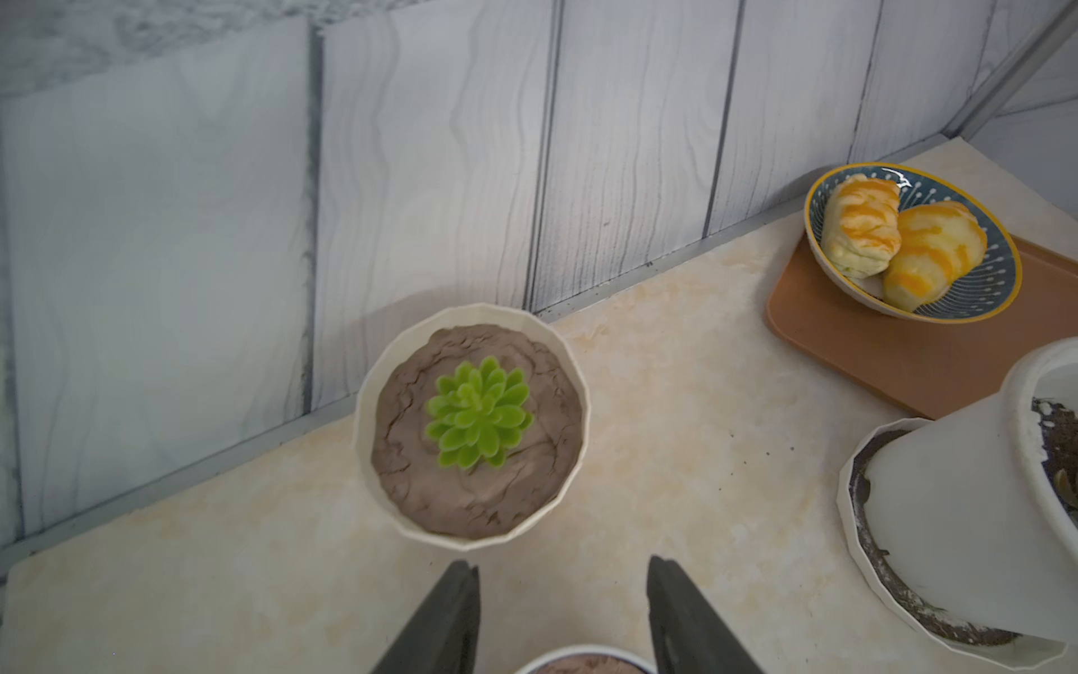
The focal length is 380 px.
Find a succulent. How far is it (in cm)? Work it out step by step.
Pixel: (477, 427)
Endpoints: (431, 414), (523, 409)
Span in the image = sqrt((523 - 431)^2 + (414 - 409)^2) = 92 px
Real span ≈ 5.4 cm
Depth = focal length * real span / span in the image = 380 * 5.4 / 92 = 22.3 cm
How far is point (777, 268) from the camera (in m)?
0.419
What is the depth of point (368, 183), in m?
0.224
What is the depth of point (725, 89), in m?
0.292
